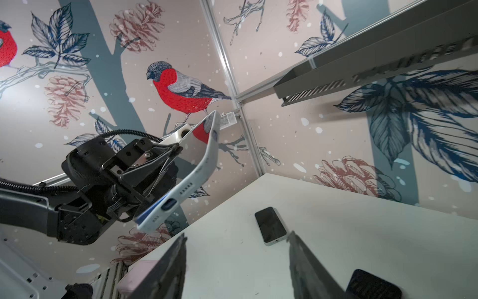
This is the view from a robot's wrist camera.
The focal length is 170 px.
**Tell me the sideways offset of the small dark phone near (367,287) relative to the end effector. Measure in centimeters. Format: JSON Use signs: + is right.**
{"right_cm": 23}

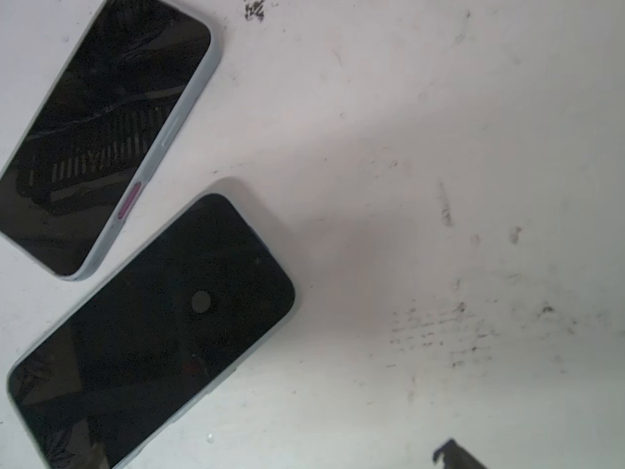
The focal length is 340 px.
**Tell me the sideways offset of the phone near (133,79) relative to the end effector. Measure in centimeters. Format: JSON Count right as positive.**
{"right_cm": -8}

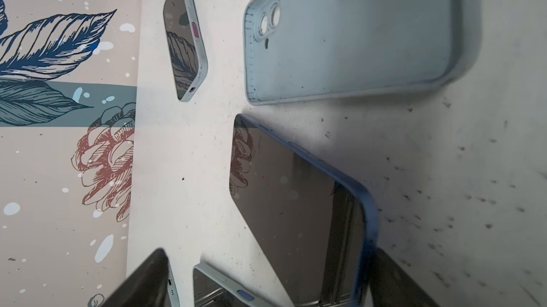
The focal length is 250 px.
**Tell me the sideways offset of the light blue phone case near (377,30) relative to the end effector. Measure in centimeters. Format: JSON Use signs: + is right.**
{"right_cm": 5}

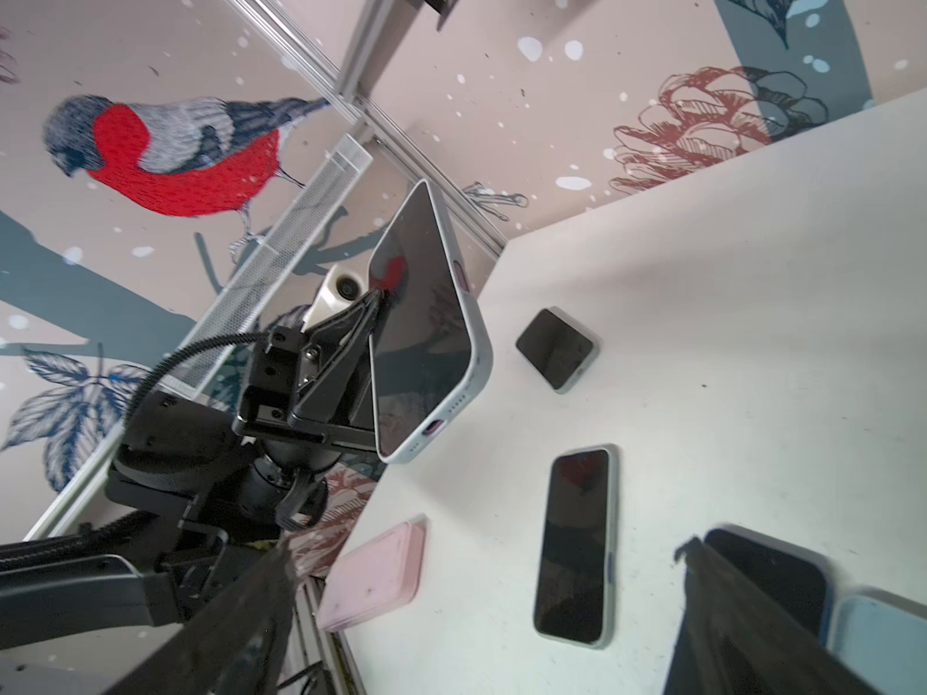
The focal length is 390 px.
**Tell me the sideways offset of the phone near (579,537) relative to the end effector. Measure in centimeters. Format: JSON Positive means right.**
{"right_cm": 8}

